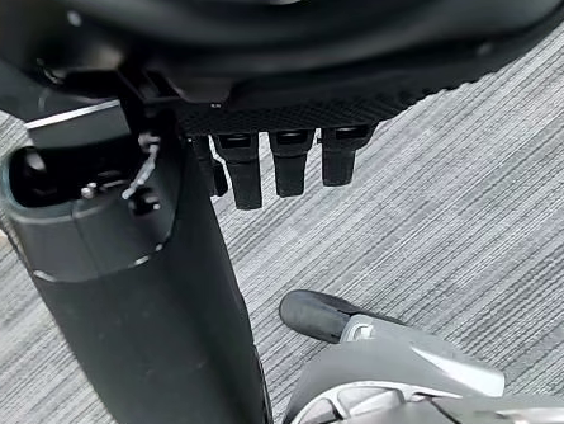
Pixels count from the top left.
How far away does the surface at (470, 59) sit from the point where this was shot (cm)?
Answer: 5.6 centimeters
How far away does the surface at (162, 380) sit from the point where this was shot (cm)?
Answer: 6.5 centimeters
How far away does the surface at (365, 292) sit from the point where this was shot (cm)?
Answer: 57.4 centimeters
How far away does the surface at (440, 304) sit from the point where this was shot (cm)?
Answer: 56.6 centimeters
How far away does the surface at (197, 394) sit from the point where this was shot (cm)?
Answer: 7.0 centimeters
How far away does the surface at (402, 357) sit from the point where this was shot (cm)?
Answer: 16.3 centimeters
